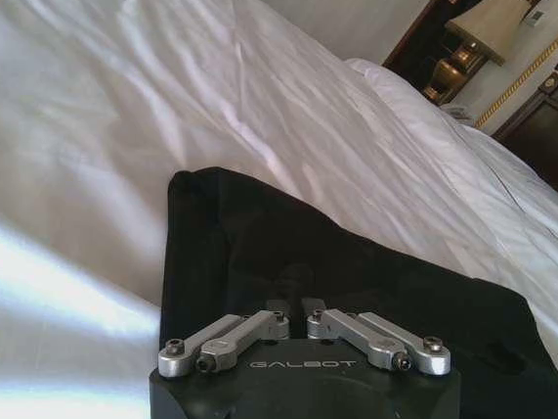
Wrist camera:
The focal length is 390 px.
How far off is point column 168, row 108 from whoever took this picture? Approximately 42.4 cm.
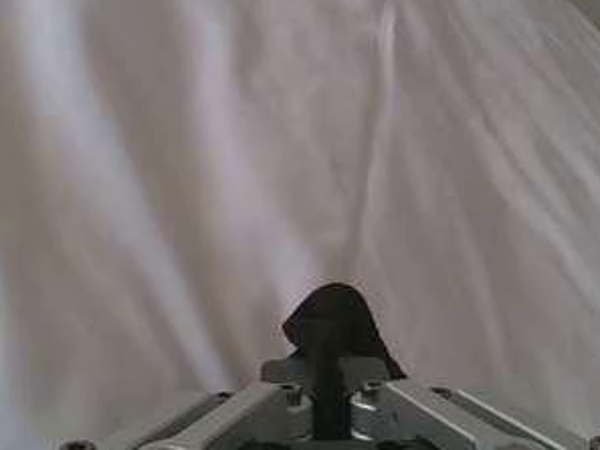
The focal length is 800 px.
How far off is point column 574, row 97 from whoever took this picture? Approximately 76.9 cm.
